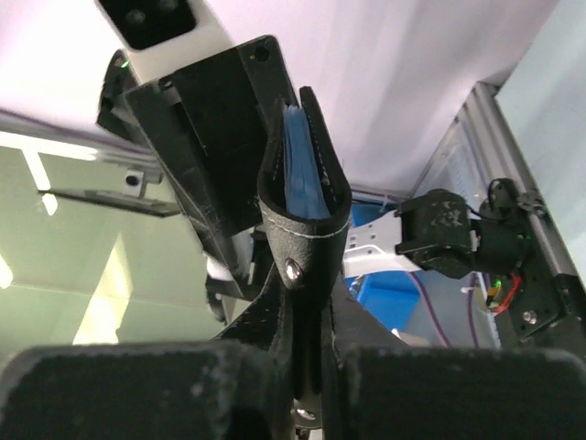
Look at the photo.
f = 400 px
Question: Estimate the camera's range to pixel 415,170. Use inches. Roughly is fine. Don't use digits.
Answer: thirty-two inches

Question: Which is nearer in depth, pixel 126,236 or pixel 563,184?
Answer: pixel 563,184

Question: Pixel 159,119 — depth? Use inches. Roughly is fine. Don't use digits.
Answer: eight inches

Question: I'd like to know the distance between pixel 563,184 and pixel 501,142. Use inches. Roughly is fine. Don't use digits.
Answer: six inches

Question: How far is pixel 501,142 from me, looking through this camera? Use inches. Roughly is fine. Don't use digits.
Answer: twenty-one inches

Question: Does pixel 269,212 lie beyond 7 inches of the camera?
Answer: no

